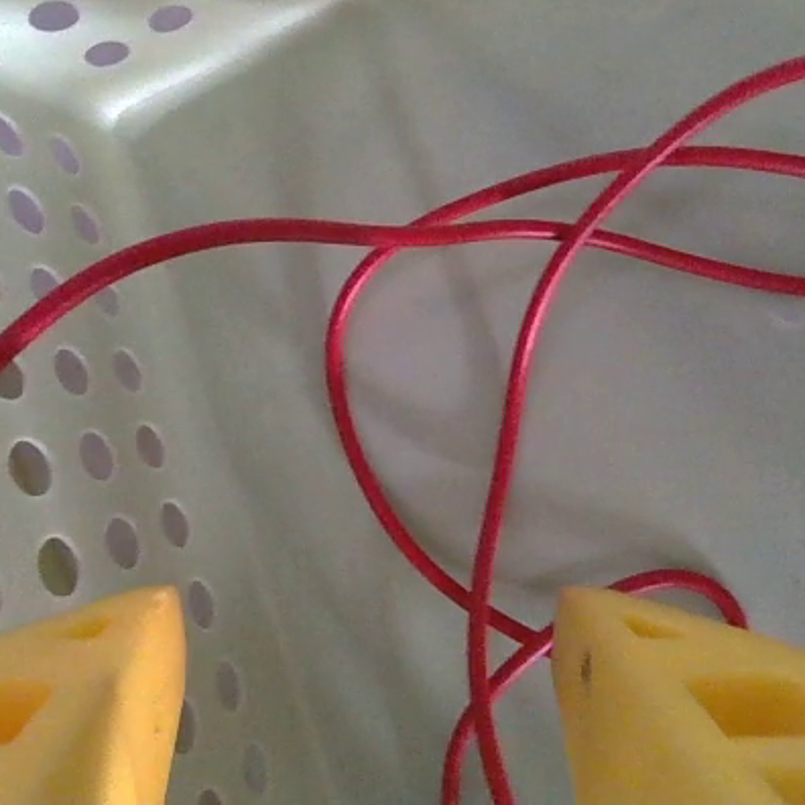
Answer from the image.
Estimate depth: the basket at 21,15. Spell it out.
one hundred thirty-six millimetres
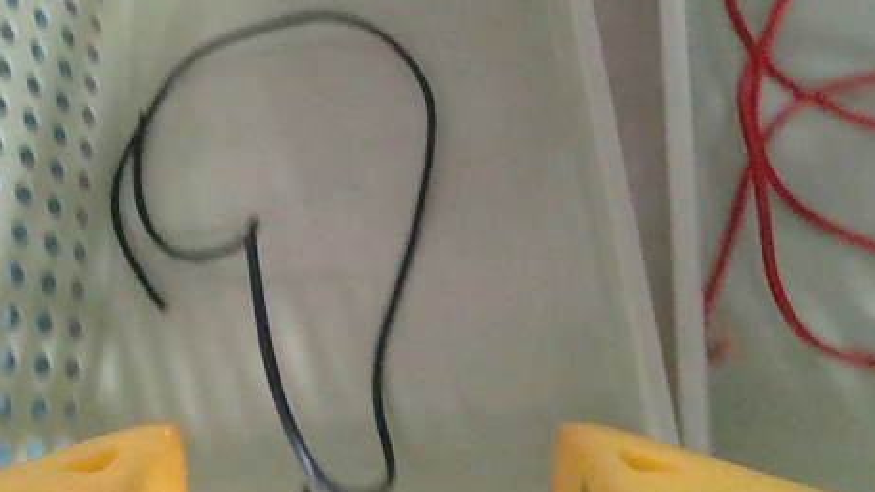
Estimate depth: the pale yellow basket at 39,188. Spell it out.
two hundred eighty-one millimetres
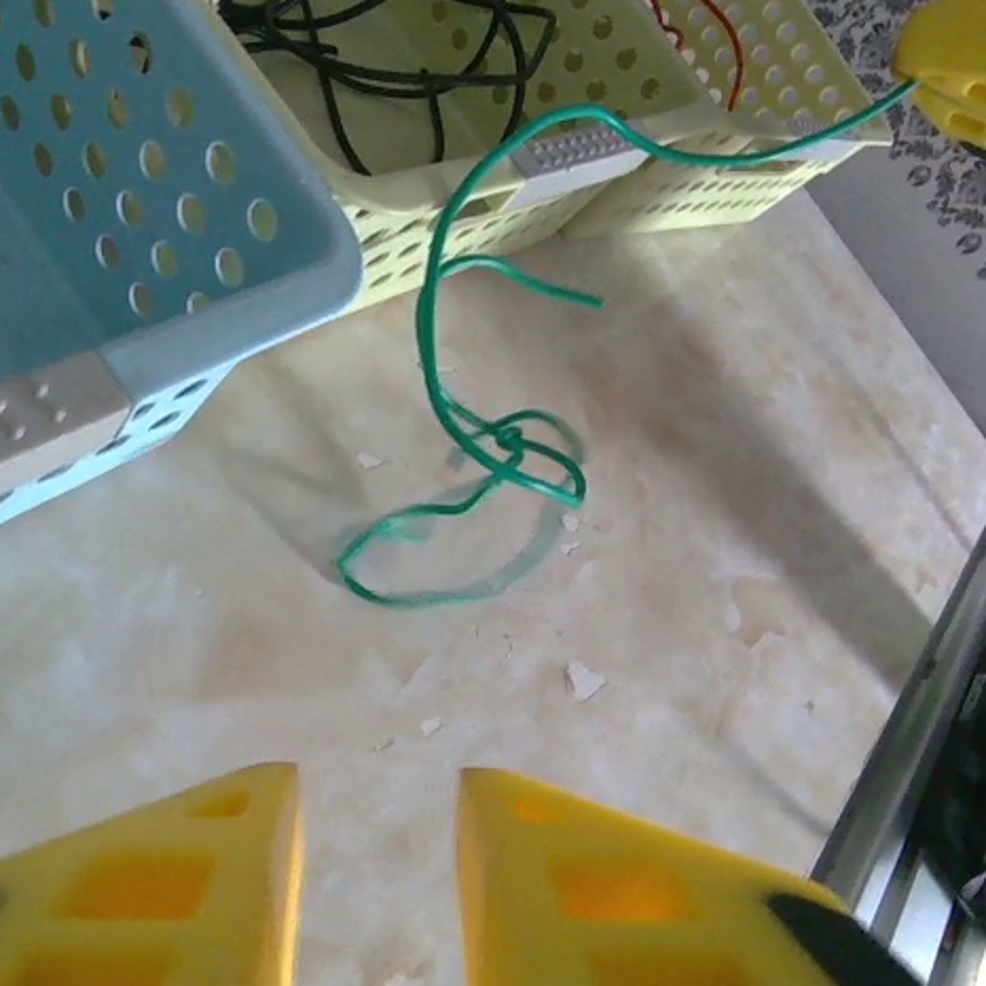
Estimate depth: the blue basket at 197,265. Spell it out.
one hundred eighty-eight millimetres
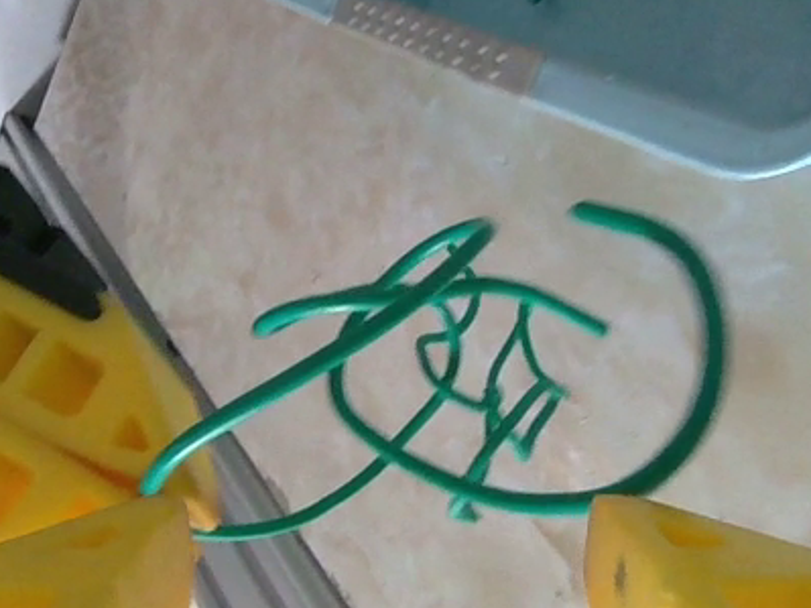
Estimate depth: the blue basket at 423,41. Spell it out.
one hundred ninety-nine millimetres
